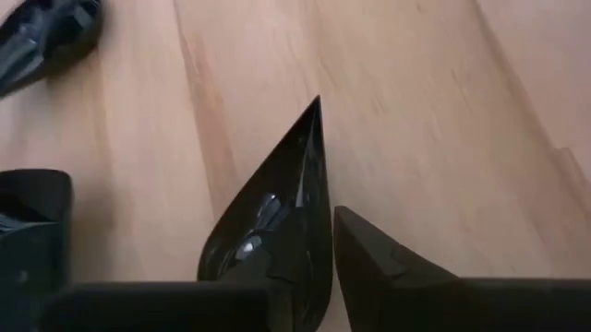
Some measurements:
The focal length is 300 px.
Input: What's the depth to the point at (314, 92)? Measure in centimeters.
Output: 13.7 centimeters.
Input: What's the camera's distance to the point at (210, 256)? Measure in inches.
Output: 4.2 inches.
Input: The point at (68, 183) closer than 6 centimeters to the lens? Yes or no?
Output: No.
